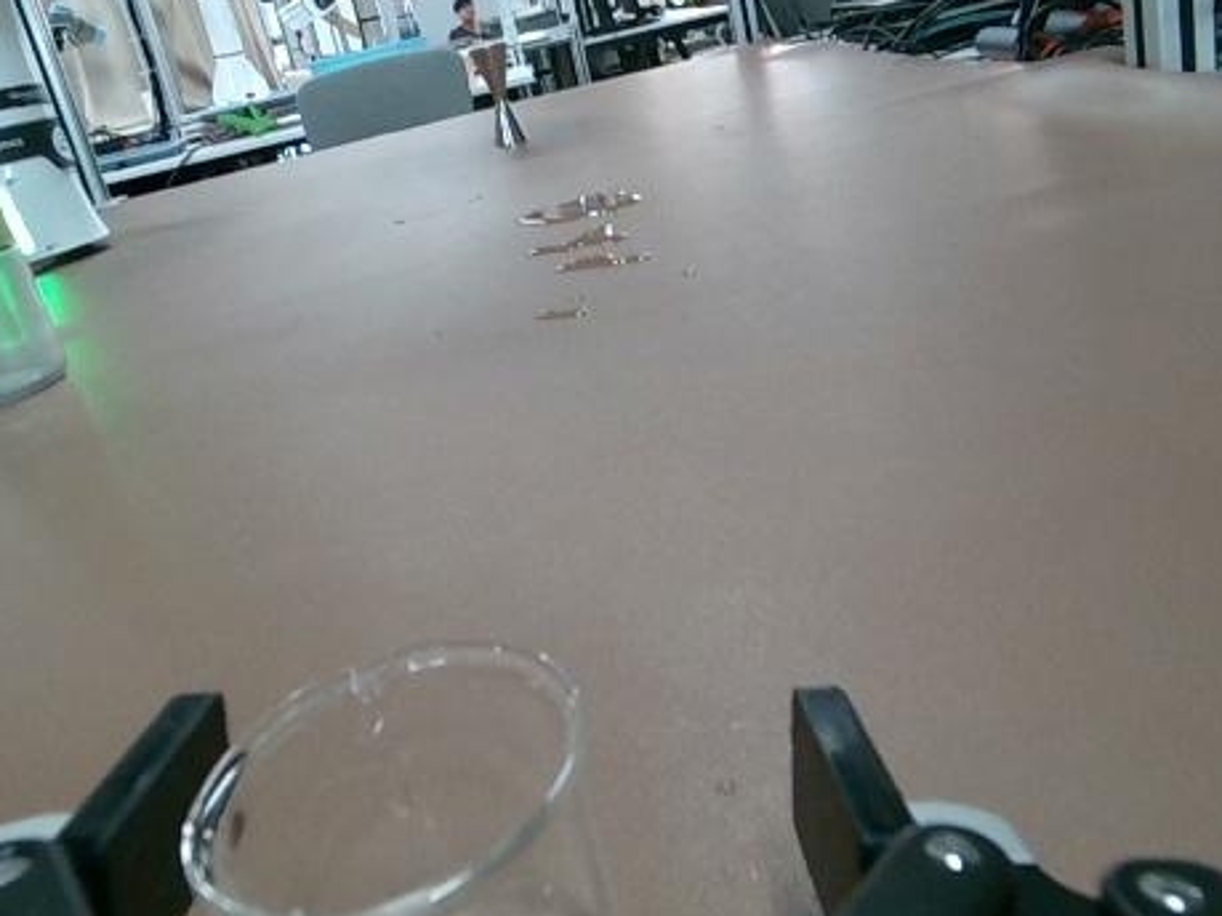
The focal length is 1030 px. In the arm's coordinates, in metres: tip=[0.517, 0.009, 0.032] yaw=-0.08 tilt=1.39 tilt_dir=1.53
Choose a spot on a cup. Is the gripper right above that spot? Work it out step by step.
Cup: pixel (395, 818)
Where the gripper would land: (564, 886)
Offset right in the picture ≈ -0.032 m
Offset up in the picture ≈ 0.019 m
Picture right, in the arm's axes = (cos(yaw), sin(yaw)) = (cos(-0.08), sin(-0.08)) = (0.997, -0.080)
Picture up, in the arm's axes = (-sin(yaw), cos(yaw)) = (0.080, 0.997)
Move = offset right · picture right + offset up · picture up = -0.032 · (0.997, -0.080) + 0.019 · (0.080, 0.997) = (-0.030, 0.022) m
Goal = tip + move = (0.517, 0.009) + (-0.030, 0.022) = (0.487, 0.031) m
Length of the move = √((-0.030)² + 0.022²) = 0.037 m
Lined up (within 0.02 m)? 0.037 ≥ 0.02, so no
